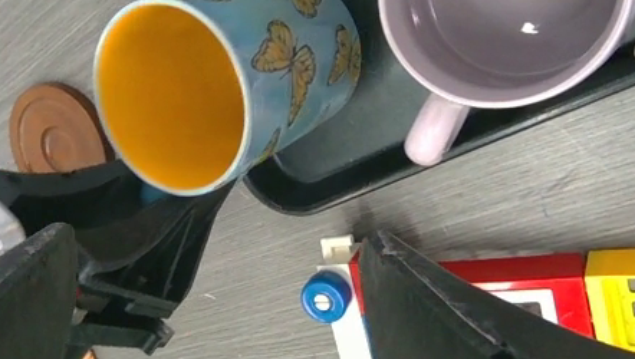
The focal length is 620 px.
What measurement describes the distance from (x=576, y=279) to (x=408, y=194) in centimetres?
10.0

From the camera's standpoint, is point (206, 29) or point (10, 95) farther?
point (10, 95)

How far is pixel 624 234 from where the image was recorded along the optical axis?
33.8 centimetres

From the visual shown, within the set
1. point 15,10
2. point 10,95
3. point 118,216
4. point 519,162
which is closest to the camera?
point 118,216

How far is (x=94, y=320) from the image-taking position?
248 millimetres

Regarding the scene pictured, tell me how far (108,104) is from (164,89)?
0.034m

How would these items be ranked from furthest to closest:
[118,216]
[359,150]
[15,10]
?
1. [15,10]
2. [359,150]
3. [118,216]

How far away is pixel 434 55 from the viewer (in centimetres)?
29.8

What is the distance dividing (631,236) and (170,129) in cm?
23.8

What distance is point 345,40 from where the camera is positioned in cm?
31.8

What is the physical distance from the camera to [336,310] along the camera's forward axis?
1.156 feet

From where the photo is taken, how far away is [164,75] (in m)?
0.298

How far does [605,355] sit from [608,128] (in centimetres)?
27.1

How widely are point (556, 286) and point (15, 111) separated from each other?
415 mm

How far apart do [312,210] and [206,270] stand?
0.127 meters

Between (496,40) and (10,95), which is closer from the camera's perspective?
(496,40)

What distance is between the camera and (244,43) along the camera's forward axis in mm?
240

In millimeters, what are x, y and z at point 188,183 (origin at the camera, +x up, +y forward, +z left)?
(-2, 271, 57)

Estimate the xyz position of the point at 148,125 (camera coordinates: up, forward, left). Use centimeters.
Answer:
(2.6, 29.3, 8.2)

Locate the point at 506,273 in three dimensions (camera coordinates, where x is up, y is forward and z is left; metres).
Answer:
(-0.048, 0.340, -0.096)

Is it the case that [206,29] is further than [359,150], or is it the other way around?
[359,150]

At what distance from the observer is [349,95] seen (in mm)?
344

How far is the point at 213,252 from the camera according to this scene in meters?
0.458
